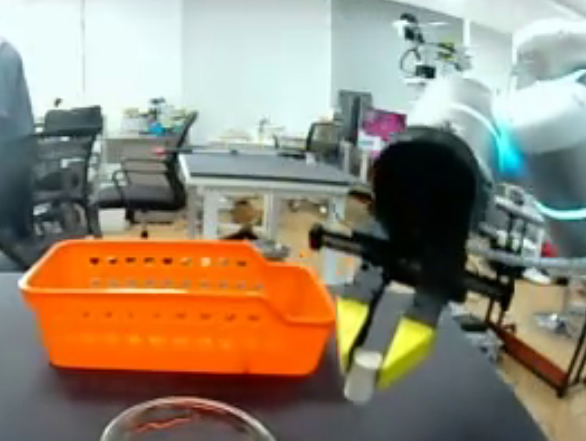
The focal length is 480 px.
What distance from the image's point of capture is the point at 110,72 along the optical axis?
184.22 inches

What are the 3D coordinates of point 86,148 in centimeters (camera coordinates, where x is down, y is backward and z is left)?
(-37.1, -205.1, 91.6)

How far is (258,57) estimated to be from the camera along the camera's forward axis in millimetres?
5054

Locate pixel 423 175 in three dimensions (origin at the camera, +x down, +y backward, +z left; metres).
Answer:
(-0.032, -0.298, -0.084)

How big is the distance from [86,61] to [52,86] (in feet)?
1.465

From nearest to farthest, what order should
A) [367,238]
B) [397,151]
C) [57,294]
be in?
[397,151]
[367,238]
[57,294]

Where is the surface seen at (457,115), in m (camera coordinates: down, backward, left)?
(-0.100, -0.401, -0.148)

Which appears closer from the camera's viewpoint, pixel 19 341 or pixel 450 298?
pixel 450 298

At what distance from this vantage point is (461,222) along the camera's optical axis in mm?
304

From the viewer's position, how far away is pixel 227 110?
5.081 m

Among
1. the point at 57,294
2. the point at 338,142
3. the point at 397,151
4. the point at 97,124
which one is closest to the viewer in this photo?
the point at 397,151

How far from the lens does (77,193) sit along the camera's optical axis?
181.9 cm

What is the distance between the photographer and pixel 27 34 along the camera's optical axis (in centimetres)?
439.7

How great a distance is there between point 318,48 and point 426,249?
5263 mm

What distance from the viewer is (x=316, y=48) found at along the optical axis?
5173mm

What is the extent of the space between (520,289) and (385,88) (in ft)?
9.230

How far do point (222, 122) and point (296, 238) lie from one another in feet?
6.424

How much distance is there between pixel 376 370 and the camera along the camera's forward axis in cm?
24.9

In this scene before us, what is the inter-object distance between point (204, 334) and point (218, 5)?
5131 millimetres

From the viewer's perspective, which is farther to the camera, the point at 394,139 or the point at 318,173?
the point at 318,173

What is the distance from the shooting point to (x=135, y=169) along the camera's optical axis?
115.94 inches

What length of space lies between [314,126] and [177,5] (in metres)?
1.919

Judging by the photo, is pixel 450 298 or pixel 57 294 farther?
pixel 57 294
